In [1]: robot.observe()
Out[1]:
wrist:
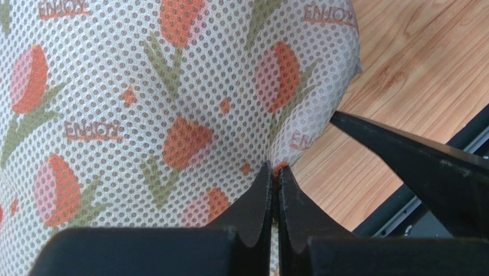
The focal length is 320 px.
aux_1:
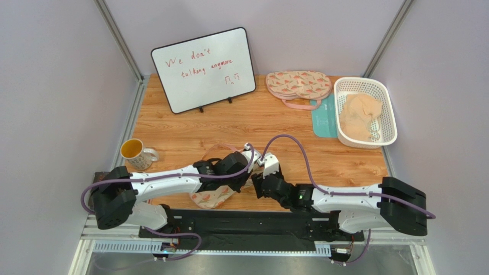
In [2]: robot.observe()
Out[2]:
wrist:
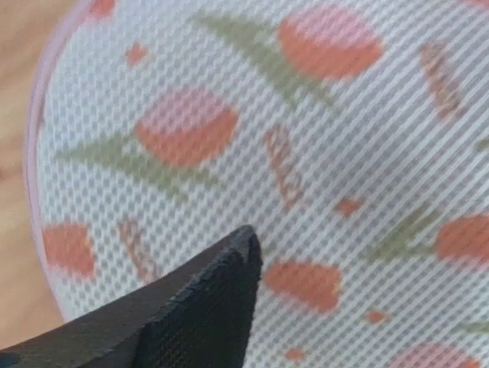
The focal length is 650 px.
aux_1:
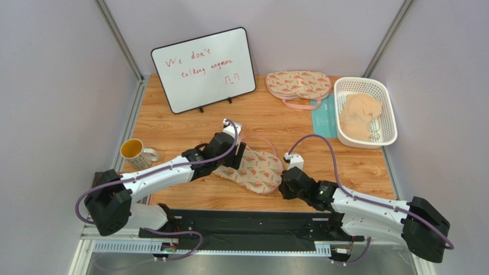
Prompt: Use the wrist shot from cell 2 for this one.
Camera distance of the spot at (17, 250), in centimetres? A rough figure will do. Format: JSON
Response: {"answer_cm": 27}

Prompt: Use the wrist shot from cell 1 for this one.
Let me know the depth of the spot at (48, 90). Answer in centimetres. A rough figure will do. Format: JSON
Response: {"answer_cm": 14}

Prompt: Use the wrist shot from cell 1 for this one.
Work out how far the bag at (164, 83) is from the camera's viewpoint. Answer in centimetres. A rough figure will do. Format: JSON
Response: {"answer_cm": 13}

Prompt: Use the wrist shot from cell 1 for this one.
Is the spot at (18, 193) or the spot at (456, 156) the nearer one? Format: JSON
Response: {"answer": "spot at (456, 156)"}

